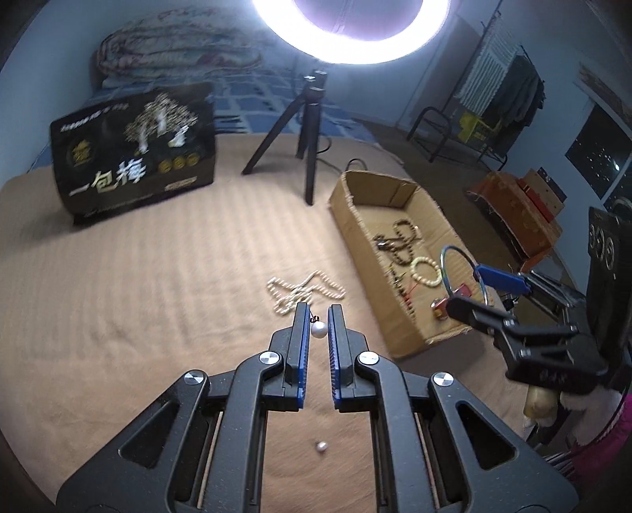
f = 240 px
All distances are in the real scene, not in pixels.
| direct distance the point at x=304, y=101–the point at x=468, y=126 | 206.0 centimetres |
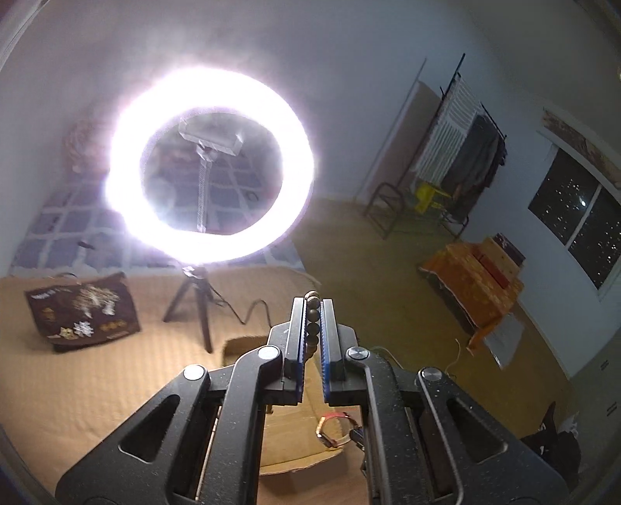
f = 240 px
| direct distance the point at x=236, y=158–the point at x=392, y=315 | 123.6 centimetres |
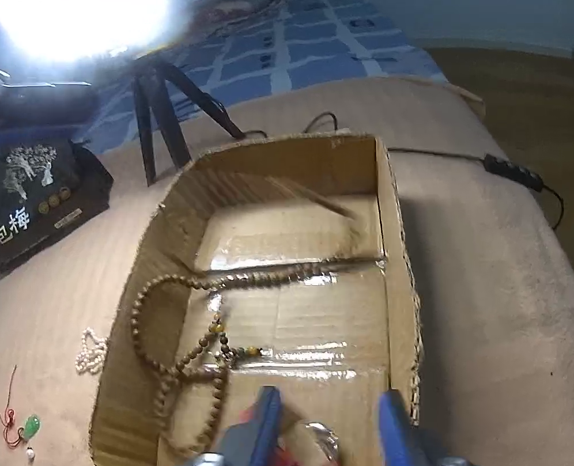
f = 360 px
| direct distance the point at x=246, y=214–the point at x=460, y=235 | 18.4 centimetres |
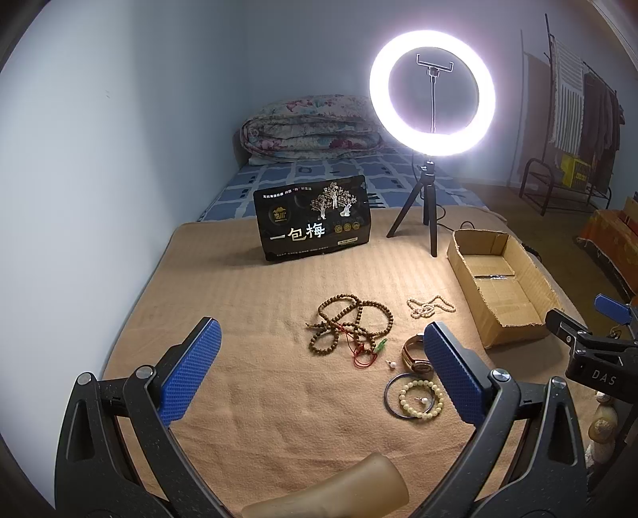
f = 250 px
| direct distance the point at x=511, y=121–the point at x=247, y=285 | 230.0 centimetres |
